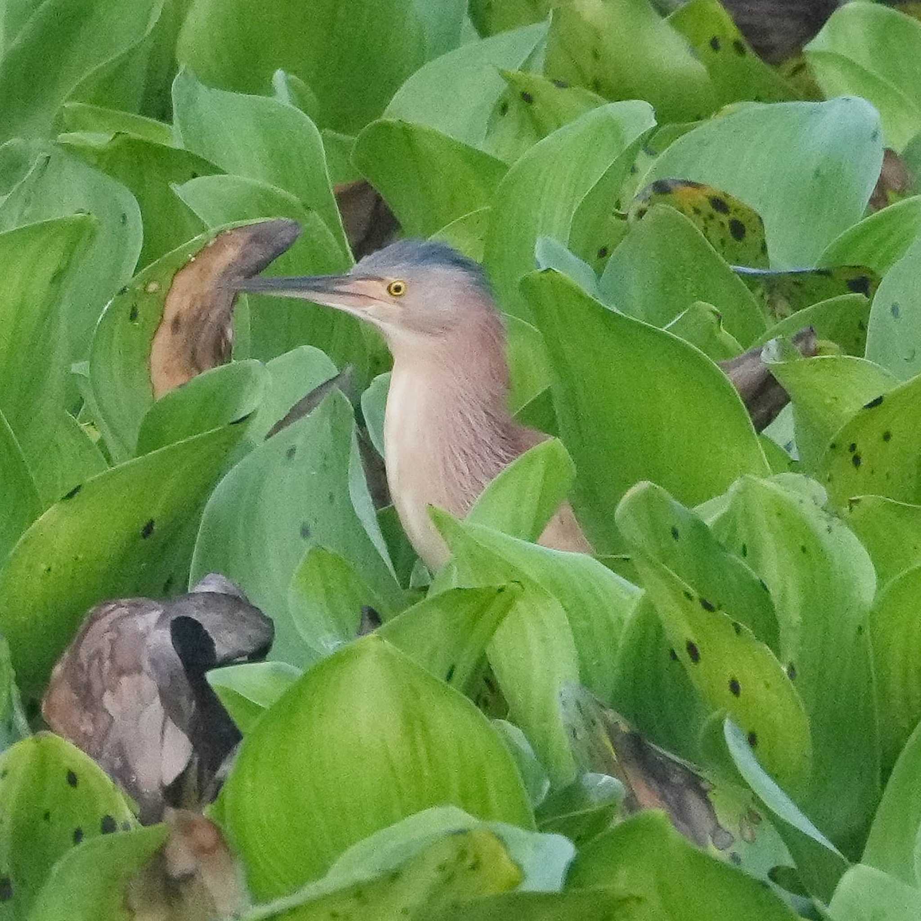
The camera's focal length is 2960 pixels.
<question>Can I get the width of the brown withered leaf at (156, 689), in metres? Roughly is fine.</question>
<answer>approx. 0.07 m</answer>
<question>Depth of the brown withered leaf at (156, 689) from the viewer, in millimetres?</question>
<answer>approx. 1102 mm</answer>
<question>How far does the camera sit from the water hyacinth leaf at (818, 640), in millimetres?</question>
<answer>approx. 1099 mm</answer>
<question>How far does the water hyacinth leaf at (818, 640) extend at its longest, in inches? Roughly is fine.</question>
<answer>approx. 5 in</answer>
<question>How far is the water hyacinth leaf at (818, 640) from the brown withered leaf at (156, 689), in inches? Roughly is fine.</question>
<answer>approx. 10 in</answer>
